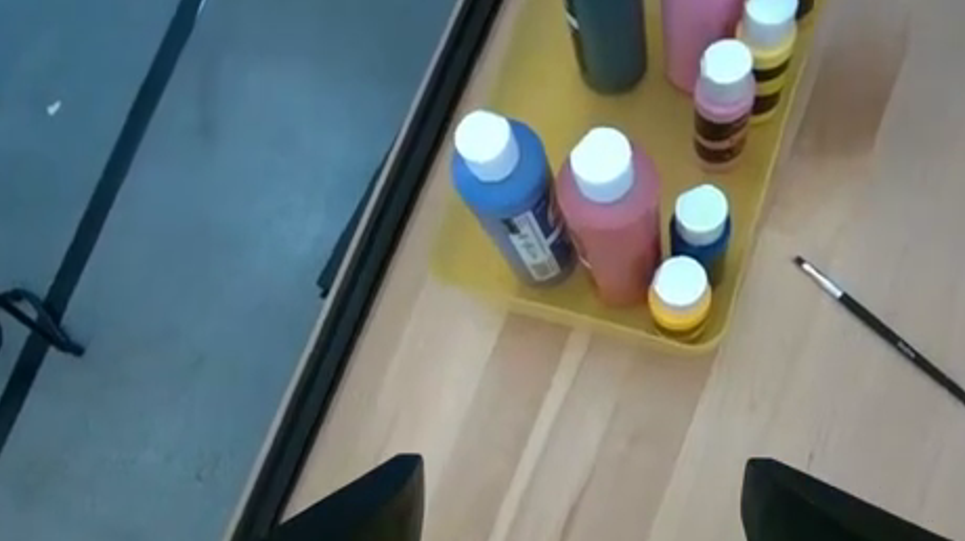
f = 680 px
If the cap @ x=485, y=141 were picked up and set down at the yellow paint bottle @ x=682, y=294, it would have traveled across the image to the right.
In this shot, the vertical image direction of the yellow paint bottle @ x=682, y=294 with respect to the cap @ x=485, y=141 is down.
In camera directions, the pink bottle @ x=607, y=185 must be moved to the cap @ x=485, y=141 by 56 mm left, 24 mm up and 11 mm forward.
